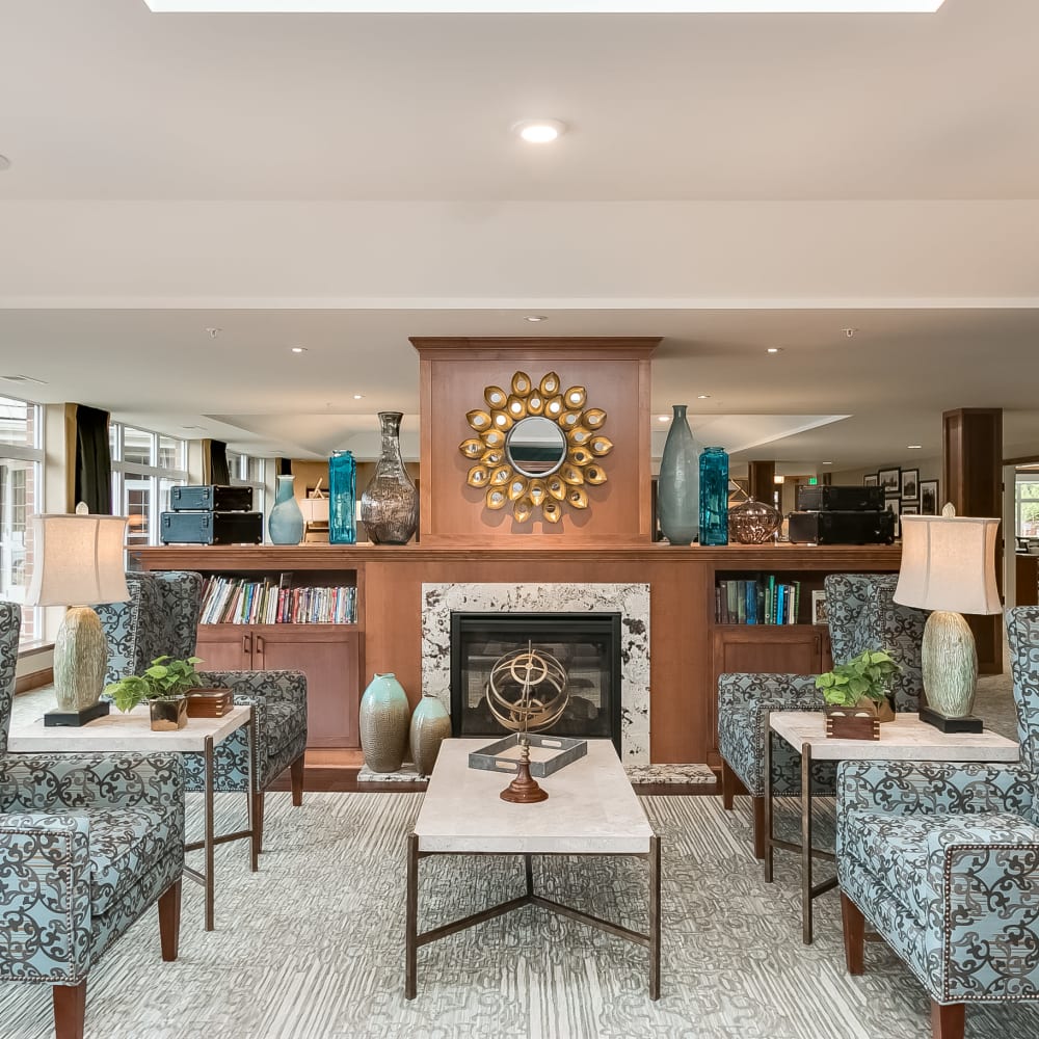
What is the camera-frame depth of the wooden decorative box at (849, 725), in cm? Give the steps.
Opposite edges: (825, 722), (880, 724)
True span parallel to the image plane ≈ 17.7 cm
Span in pixels = √((880 − 825)² + (724 − 722)²) = 55 px
Focal length ≈ 870 px
Distance from the camera = focal length × true span / span in pixels = 870 × 17.7 / 55 = 280.0 cm
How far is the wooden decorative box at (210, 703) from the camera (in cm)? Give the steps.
Opposite edges: (187, 703), (233, 703)
True span parallel to the image plane ≈ 16.4 cm
Span in pixels = 233 − 187 = 46 px
Distance from the camera = focal length × true span / span in pixels = 870 × 16.4 / 46 = 310.2 cm
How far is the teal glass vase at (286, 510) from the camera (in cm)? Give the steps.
Opposite edges: (286, 475), (286, 546)
True span parallel to the image plane ≈ 39.9 cm
Span in pixels = 546 − 475 = 71 px
Distance from the camera = focal length × true span / span in pixels = 870 × 39.9 / 71 = 488.9 cm
